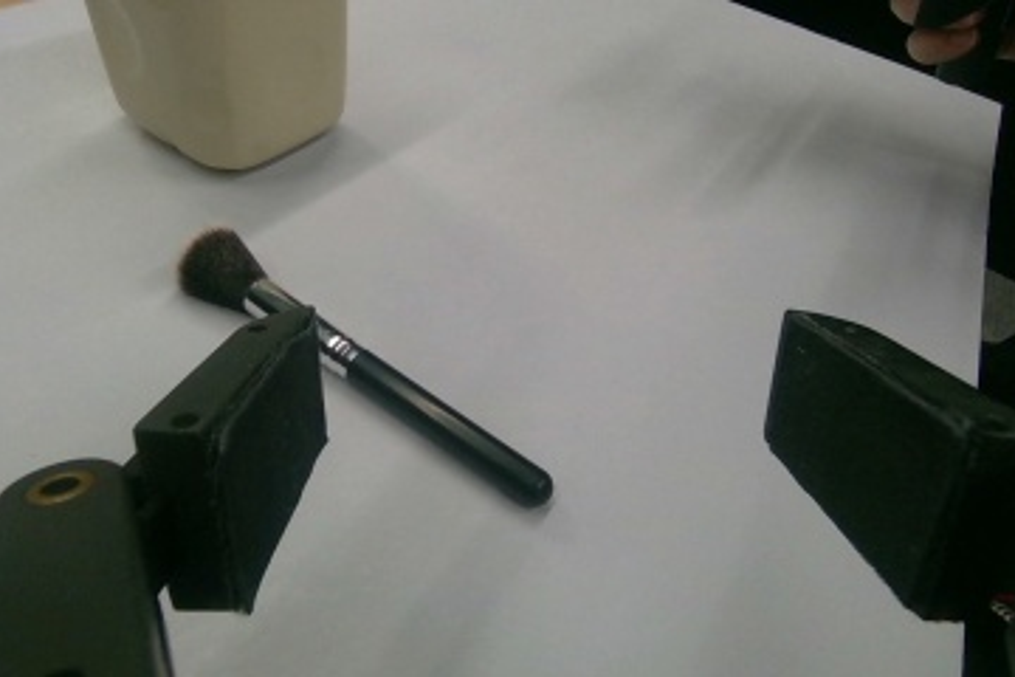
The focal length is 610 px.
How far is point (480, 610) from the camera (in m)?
0.165
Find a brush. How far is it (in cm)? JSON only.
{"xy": [373, 379], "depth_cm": 19.6}
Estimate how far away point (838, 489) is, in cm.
8.7
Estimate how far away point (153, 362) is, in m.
0.198
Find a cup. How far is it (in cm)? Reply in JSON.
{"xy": [226, 71], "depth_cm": 22.5}
